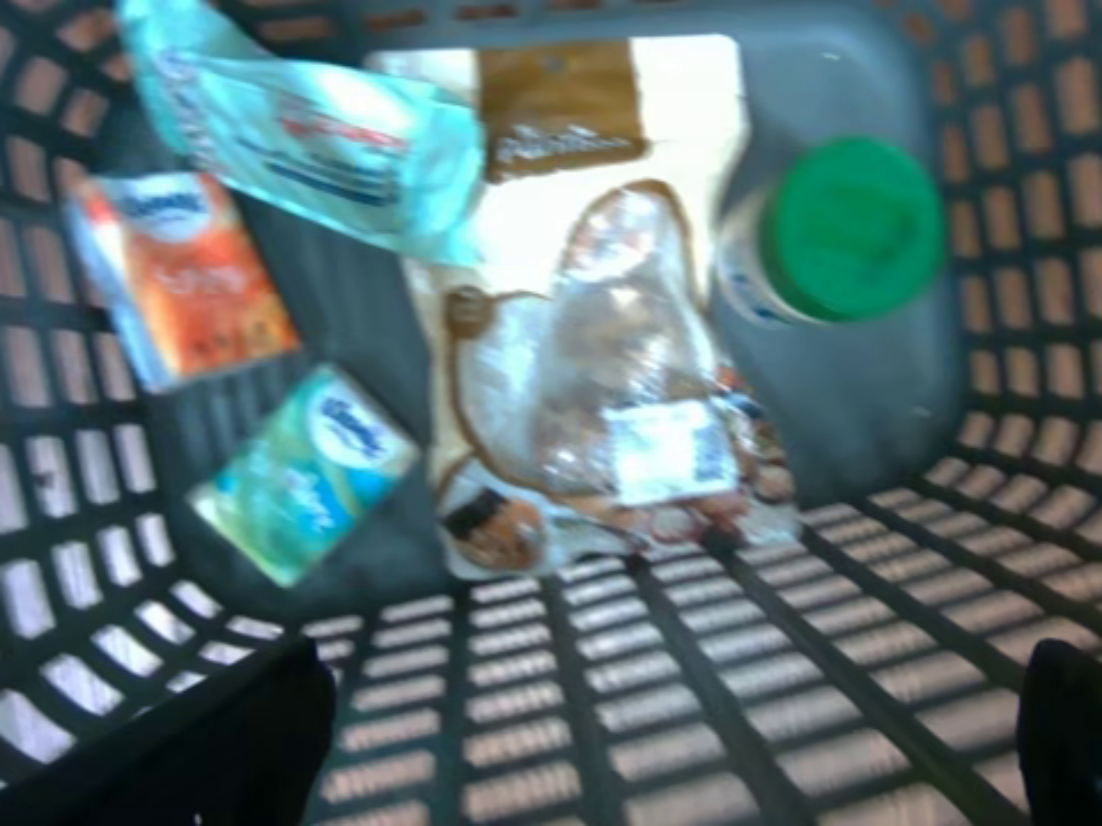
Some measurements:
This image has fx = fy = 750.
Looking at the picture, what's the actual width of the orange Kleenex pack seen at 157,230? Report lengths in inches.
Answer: 2.1 in, roughly.
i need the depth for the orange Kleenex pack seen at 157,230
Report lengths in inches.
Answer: Estimated at 10.8 in.
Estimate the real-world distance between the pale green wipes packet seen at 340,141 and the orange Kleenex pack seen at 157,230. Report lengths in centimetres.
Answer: The distance is about 7.5 cm.
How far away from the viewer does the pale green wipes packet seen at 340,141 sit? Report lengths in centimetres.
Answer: Approximately 28.6 cm.
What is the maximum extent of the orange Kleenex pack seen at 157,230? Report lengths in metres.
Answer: I'd put the orange Kleenex pack seen at 157,230 at 0.077 m.
